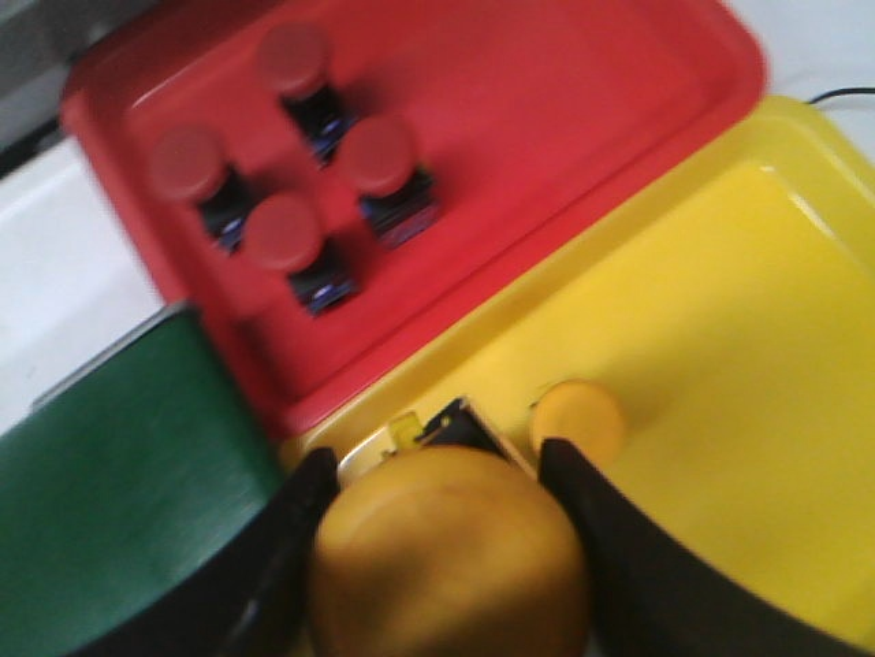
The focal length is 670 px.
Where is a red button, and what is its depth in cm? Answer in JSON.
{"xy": [283, 240], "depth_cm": 29.8}
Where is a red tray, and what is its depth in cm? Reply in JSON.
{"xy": [542, 106], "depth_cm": 38.6}
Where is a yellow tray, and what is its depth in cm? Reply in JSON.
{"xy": [715, 301], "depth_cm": 35.1}
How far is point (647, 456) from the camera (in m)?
0.335
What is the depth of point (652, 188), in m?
0.350
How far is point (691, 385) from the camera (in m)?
0.341
